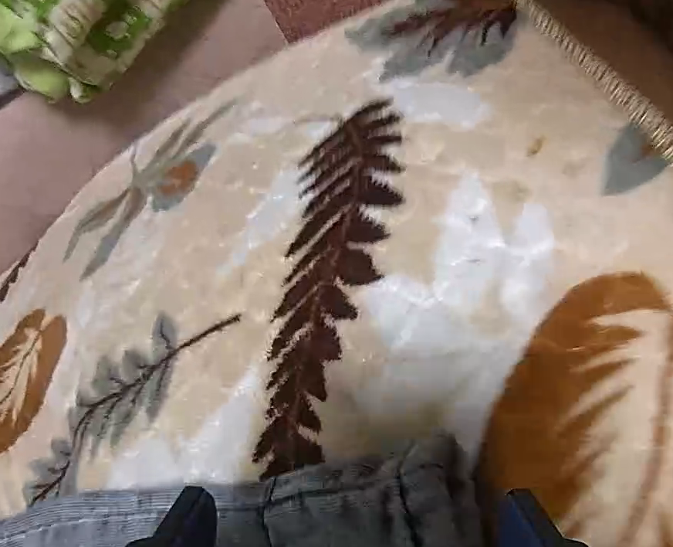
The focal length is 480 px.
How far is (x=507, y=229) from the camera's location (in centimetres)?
17.9

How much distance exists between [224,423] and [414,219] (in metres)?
0.117

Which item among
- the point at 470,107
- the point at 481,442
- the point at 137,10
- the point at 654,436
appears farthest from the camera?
the point at 137,10

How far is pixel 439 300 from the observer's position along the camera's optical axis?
0.574ft

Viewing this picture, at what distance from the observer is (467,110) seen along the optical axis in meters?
0.229

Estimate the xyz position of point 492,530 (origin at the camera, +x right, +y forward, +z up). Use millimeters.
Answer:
(47, 121, -75)

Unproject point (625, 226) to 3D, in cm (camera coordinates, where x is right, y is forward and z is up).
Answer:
(10.9, 15.8, 2.2)

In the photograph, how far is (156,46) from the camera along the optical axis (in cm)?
35.2

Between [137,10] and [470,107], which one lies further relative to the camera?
[137,10]

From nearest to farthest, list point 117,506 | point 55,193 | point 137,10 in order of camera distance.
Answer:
point 117,506, point 137,10, point 55,193

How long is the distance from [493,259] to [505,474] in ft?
0.264

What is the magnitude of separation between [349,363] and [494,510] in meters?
0.077

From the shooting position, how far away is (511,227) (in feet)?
0.584

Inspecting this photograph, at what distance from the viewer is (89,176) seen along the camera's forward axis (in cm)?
41.6

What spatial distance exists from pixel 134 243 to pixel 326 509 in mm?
224

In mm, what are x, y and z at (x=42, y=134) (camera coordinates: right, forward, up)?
(-276, 378, 144)

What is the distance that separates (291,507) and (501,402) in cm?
7.8

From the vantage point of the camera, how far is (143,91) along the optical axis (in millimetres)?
376

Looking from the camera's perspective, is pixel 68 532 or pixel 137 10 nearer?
pixel 68 532

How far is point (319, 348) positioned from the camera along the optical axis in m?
0.186

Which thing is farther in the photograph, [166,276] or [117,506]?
[166,276]

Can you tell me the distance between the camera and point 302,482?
0.487ft

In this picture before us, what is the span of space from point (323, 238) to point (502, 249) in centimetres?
8.1
